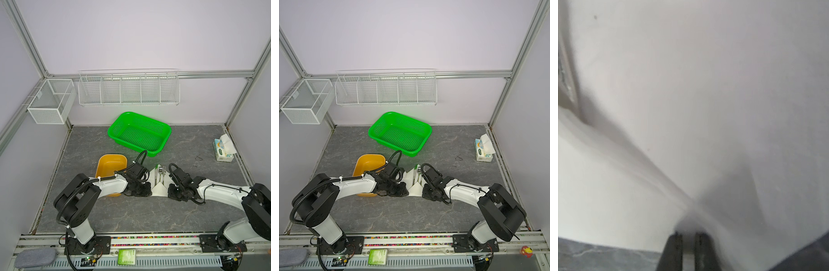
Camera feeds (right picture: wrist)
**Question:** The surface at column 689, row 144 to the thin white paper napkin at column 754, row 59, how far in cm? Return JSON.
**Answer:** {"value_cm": 3.2}

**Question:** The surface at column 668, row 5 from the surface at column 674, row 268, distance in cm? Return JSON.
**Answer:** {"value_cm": 7.1}

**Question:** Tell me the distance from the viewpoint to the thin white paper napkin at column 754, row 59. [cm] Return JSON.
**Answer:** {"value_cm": 6.8}

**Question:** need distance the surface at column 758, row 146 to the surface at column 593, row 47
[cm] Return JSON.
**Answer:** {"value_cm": 5.9}

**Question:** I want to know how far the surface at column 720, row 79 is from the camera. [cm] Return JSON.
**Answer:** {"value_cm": 7.3}

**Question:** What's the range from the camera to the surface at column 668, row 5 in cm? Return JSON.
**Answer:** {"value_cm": 6.9}

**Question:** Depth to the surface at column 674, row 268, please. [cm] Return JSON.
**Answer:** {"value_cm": 8.2}

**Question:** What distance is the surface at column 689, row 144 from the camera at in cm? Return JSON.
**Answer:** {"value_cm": 8.4}

